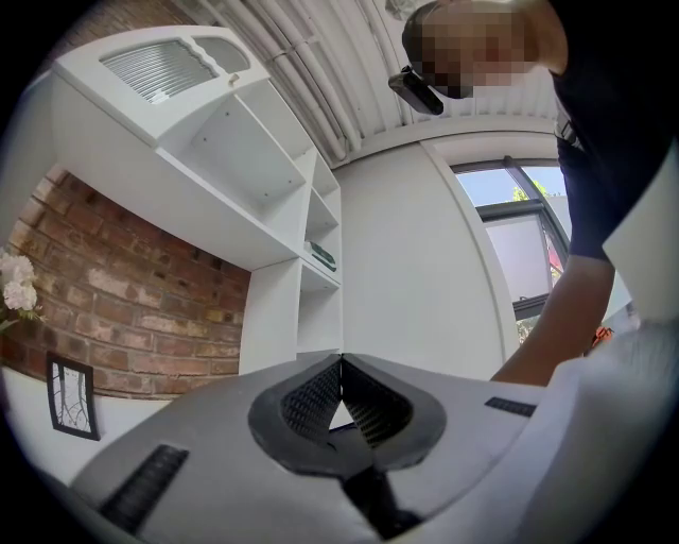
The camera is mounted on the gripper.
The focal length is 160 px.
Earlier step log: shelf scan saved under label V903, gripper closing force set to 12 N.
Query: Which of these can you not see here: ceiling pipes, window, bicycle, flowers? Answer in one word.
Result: Bicycle
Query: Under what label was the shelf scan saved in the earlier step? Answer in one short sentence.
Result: The shelf scan was saved under label V903.
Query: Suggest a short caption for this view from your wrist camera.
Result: Gripper below white shelving
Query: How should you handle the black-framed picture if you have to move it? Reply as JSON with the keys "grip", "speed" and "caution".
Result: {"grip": "hold the frame by its edges, lightly but firmly", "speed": "slow", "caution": "avoid pressing on the front, as it may be glass"}
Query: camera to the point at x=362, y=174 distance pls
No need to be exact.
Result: I'd estimate 148 cm.
